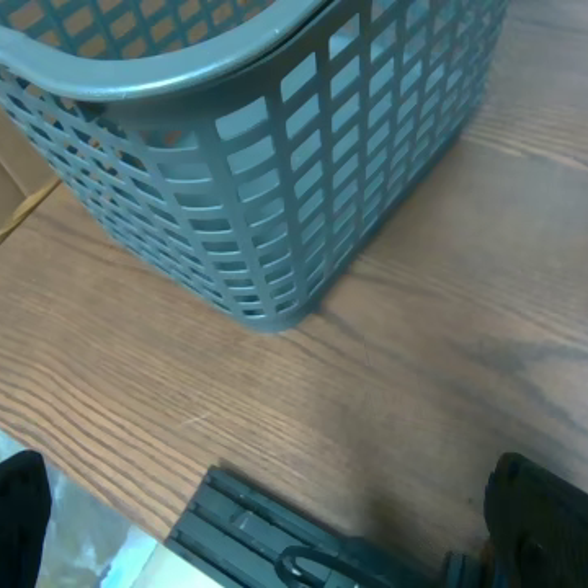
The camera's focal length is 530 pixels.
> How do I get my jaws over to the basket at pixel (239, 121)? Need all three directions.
left: 0.01 meters, up: 0.04 meters and forward: 0.17 meters
